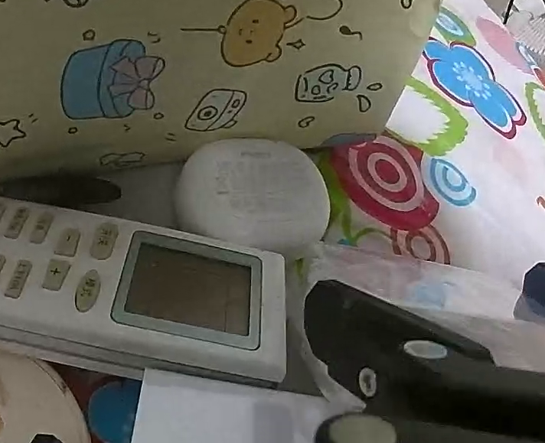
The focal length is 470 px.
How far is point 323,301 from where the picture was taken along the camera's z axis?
10.5cm

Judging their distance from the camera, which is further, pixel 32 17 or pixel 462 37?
pixel 462 37

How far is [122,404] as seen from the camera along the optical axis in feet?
0.413

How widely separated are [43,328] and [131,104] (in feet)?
0.225

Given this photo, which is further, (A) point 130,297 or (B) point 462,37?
(B) point 462,37

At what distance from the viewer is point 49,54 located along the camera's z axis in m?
0.104

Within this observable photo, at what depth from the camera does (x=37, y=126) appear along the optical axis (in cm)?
12.3

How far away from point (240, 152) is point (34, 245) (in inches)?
2.95

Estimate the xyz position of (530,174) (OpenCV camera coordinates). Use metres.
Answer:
(0.152, -0.034, 0.248)

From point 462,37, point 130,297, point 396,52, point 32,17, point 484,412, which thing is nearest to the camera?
point 484,412

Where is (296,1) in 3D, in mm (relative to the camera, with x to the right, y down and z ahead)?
(8, -60, 117)

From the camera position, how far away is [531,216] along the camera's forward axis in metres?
0.229

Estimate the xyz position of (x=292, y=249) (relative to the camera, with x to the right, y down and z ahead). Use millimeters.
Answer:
(7, 9, 157)

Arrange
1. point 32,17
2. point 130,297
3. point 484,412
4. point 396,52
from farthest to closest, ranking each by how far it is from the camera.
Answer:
point 396,52 → point 130,297 → point 32,17 → point 484,412

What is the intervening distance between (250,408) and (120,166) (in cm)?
9.5

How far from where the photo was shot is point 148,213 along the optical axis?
159 mm

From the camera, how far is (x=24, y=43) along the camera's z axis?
0.318 feet

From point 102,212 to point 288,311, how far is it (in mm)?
71

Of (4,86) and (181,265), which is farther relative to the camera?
(181,265)

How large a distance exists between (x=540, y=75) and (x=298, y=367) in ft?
1.095

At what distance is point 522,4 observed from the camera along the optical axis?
0.591 metres

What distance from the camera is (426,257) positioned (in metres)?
0.189

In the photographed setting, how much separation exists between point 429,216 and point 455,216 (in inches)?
0.64
